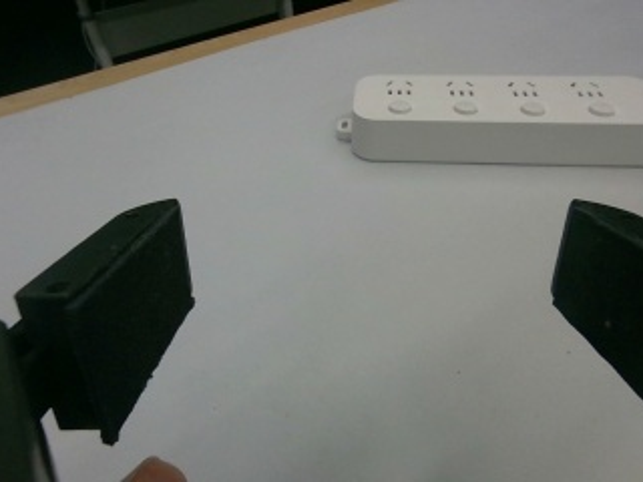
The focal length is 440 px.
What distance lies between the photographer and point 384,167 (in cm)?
29.6

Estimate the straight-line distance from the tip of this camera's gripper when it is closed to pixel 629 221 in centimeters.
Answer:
5.4

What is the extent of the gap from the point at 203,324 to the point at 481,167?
0.658ft

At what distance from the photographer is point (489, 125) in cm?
26.9

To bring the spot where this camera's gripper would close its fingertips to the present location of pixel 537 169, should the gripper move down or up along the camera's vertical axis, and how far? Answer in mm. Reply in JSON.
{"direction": "up", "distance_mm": 49}

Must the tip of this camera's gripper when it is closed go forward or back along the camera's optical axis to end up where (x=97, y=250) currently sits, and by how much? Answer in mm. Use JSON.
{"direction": "back", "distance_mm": 34}

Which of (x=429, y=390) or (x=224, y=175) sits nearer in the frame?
(x=429, y=390)

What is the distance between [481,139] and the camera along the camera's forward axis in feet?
0.908

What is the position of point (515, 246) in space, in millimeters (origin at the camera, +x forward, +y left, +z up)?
(231, -105, -3)

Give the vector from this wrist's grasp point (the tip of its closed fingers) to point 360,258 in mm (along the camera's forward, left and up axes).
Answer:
(124, -6, -7)

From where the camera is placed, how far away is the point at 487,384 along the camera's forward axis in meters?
0.176

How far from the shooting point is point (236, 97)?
1.286ft

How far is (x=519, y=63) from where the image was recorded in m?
0.408

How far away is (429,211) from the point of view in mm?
258

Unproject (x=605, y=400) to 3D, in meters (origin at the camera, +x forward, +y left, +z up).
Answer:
(0.166, -0.113, -0.063)

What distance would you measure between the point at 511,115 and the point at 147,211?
0.819ft

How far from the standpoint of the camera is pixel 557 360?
18.1cm

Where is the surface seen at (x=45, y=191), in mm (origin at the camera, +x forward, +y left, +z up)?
(304, 187, 34)

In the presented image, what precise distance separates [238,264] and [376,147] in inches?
4.83

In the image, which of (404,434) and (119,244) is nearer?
(119,244)

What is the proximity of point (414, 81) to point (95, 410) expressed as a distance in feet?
0.992

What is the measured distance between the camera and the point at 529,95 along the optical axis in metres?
0.289

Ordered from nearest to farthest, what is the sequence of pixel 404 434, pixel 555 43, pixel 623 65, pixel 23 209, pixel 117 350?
1. pixel 117 350
2. pixel 404 434
3. pixel 23 209
4. pixel 623 65
5. pixel 555 43

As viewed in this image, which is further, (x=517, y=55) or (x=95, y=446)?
(x=517, y=55)

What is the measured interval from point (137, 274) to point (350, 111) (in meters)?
0.307

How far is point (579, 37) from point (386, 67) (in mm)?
218

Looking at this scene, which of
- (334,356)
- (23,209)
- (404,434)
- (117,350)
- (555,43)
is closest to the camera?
(117,350)
